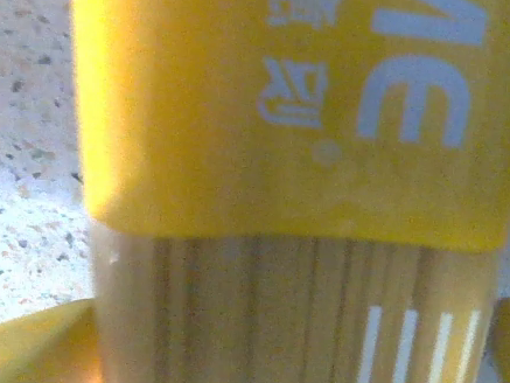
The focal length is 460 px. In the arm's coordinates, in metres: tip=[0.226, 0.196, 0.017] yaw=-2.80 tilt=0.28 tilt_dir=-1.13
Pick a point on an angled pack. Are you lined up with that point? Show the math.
Angled pack: at (305, 43)
Going straight down, the gripper lands at: (301, 322)
Offset right in the image ≈ 0.001 m
Offset up in the image ≈ 0.055 m
Image right, in the arm's axes = (cos(yaw), sin(yaw)) = (cos(-2.80), sin(-2.80)) = (-0.942, -0.335)
Image up, in the arm's axes = (-sin(yaw), cos(yaw)) = (0.335, -0.942)
Move = offset right × image right + offset up × image up = 0.001 × (-0.942, -0.335) + 0.055 × (0.335, -0.942) = (0.017, -0.052) m
Target = tip + move = (0.226, 0.196) + (0.017, -0.052) = (0.243, 0.144) m
Length of the move = √(0.017² + (-0.052)²) = 0.055 m
Lined up (within 0.02 m)? 0.055 ≥ 0.02, so no
